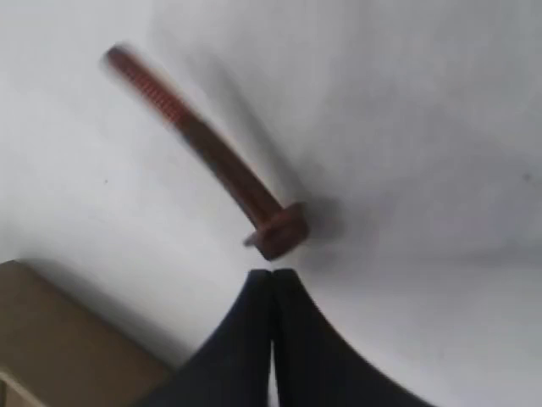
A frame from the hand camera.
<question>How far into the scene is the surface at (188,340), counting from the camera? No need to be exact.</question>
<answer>17 centimetres.</answer>
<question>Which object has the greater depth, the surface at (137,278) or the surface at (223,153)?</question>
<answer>The surface at (137,278).</answer>
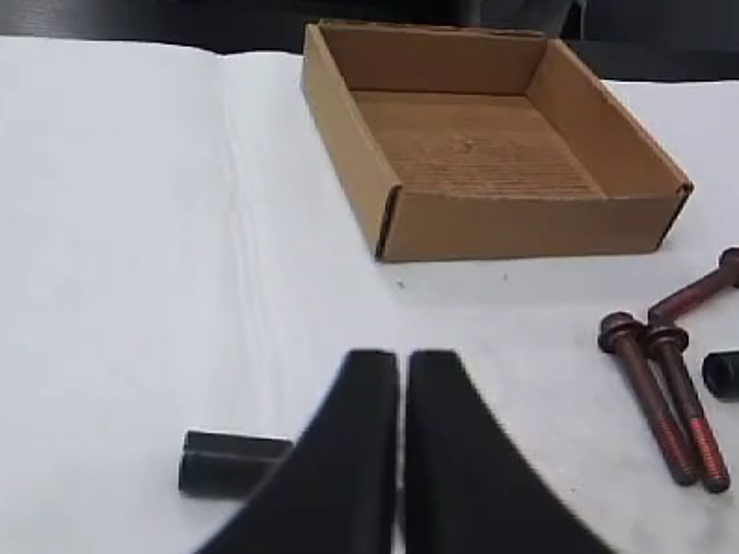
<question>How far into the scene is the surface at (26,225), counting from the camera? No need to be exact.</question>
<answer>38 centimetres.</answer>
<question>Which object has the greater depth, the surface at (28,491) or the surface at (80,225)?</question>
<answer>The surface at (80,225).</answer>
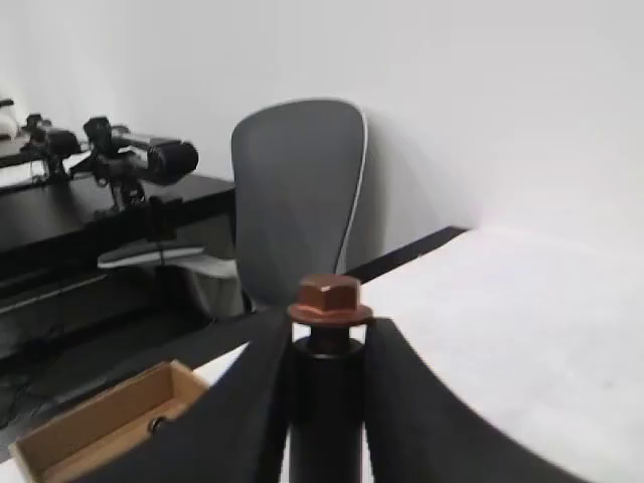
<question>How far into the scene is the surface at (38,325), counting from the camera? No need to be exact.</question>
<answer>229 centimetres.</answer>
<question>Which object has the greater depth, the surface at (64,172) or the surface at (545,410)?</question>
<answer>The surface at (64,172).</answer>
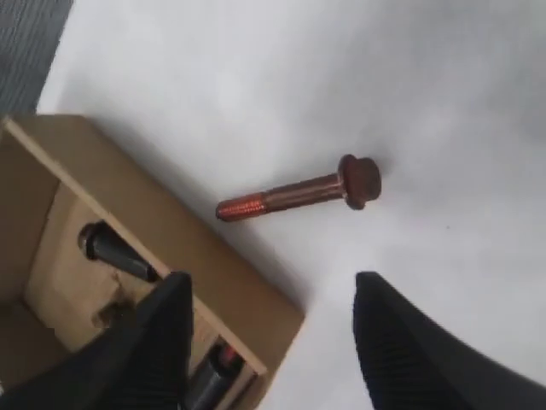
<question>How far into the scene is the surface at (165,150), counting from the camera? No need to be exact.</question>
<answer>21 centimetres.</answer>
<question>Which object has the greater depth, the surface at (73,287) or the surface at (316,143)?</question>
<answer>The surface at (73,287).</answer>
